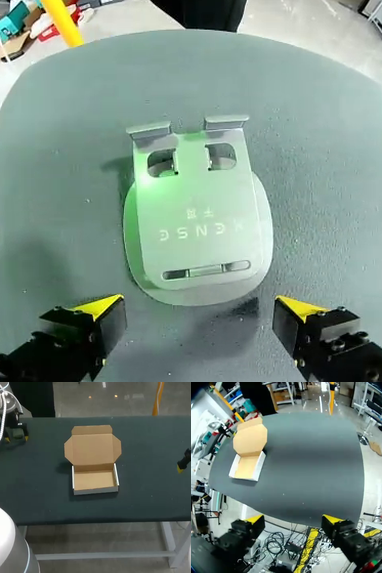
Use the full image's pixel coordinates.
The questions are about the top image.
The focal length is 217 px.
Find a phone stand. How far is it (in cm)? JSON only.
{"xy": [194, 222], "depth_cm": 10.2}
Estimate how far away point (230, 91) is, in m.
0.13
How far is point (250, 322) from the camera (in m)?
0.12
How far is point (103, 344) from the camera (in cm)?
7.6
